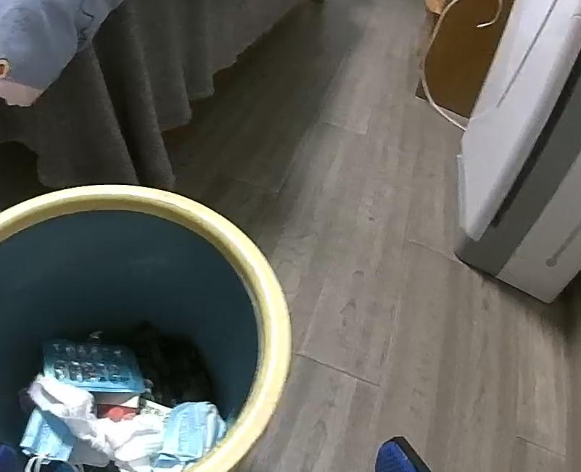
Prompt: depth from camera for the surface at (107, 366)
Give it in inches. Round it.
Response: 15

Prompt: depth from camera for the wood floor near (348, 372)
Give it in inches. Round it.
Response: 22

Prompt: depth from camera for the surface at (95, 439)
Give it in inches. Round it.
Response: 13

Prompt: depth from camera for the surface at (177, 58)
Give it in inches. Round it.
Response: 23

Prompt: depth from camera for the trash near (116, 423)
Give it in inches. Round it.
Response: 13

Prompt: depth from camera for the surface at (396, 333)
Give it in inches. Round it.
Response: 25

